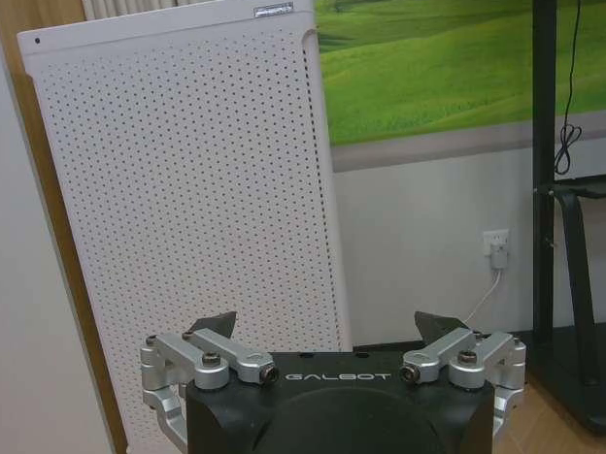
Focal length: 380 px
Prompt: What is the Euclidean distance between pixel <394, 138> and pixel <243, 104>? Use millimetres. Digits only.
Response: 643

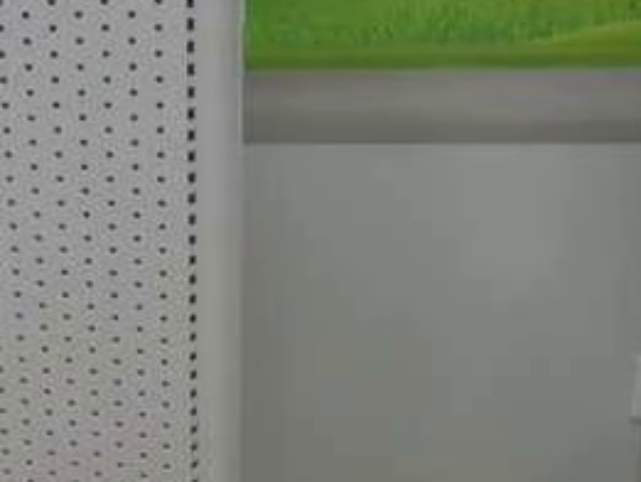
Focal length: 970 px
Prompt: What is the Euclidean distance between pixel <514, 173> and pixel <590, 256>? Use millimetres. Digits only.
Response: 139

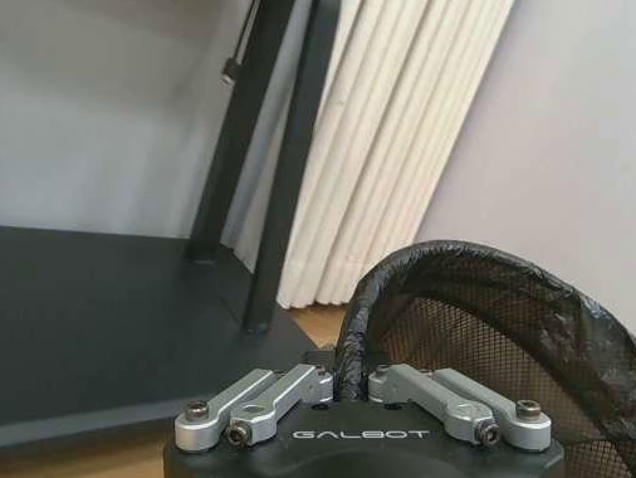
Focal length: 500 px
Prompt: What is the Euclidean distance between pixel <622, 344> and pixel <514, 442>? Use millimetres. Digits only.
Response: 173

